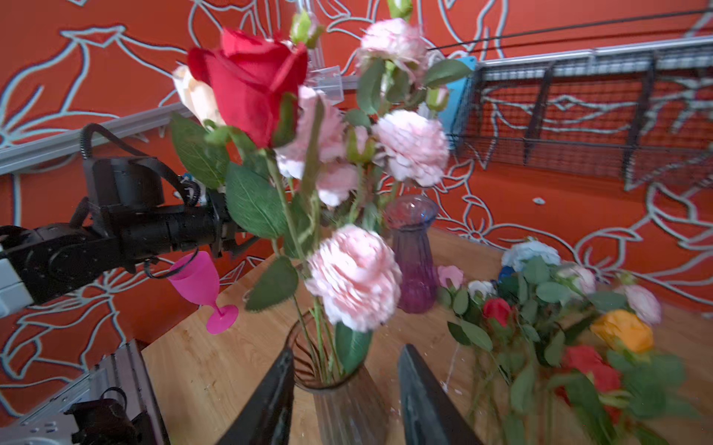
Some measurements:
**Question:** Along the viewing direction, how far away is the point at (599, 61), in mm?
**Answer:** 369

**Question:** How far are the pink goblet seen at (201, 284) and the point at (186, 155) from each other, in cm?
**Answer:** 42.3

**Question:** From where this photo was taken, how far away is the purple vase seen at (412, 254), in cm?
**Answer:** 45.9

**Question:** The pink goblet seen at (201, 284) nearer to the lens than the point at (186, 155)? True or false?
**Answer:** false

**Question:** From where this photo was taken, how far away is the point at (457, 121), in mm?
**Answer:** 459

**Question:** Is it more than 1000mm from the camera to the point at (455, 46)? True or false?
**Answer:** false

